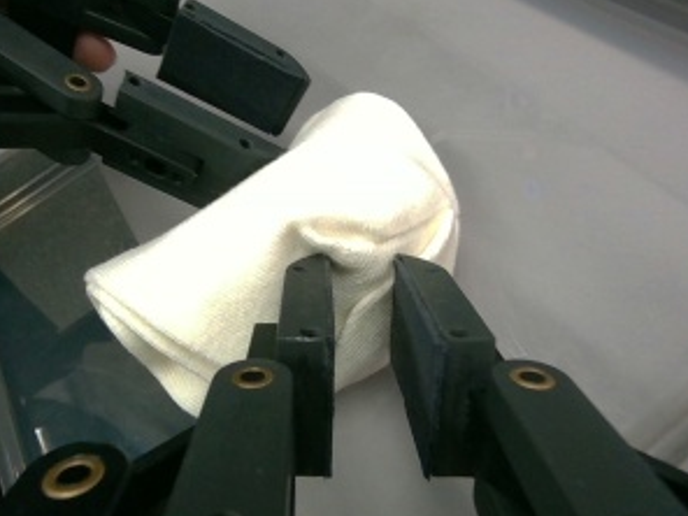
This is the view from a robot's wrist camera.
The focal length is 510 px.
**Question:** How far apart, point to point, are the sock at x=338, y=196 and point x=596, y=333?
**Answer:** 7.1 centimeters

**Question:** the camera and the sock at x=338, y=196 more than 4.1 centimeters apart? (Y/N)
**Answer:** Y

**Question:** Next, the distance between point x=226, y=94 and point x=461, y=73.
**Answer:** 7.8 centimeters

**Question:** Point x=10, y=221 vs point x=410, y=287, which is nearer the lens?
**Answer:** point x=410, y=287

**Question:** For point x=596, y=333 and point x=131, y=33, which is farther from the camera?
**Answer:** point x=131, y=33

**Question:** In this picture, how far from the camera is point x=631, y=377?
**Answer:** 11.4 centimeters

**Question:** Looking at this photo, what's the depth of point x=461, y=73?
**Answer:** 17.0 centimeters

